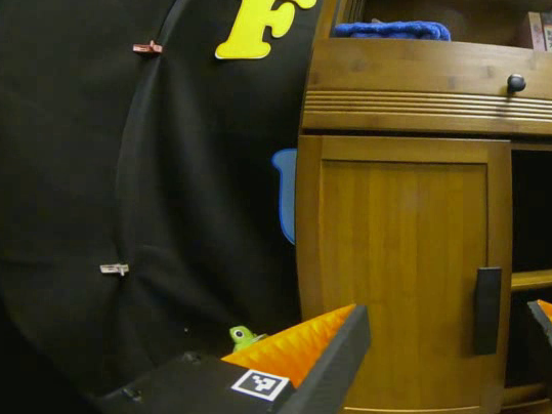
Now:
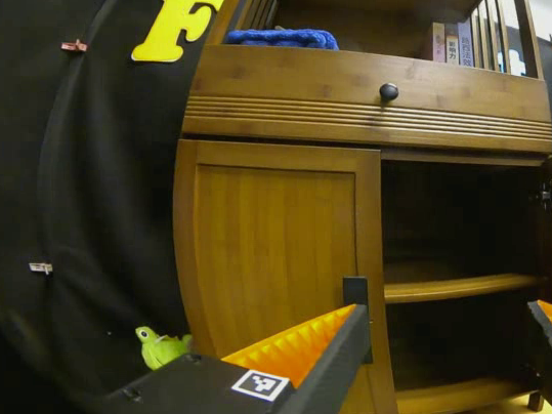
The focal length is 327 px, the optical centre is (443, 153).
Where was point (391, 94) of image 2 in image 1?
[519, 85]
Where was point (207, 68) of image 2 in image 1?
[322, 62]
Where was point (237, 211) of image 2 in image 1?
[365, 205]
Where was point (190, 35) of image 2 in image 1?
[276, 31]
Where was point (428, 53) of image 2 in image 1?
[527, 43]
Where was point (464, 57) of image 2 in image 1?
out of view
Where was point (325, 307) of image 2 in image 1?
[452, 298]
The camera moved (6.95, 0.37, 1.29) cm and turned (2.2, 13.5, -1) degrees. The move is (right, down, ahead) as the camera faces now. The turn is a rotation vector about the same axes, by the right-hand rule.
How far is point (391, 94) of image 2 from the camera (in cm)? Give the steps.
Match in image 1: (519, 85)
Lens distortion: too large to triangulate
Depth ≈ 42.8 cm
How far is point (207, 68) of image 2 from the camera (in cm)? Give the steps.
Match in image 1: (322, 62)
Lens distortion: too large to triangulate
Depth ≈ 35.6 cm
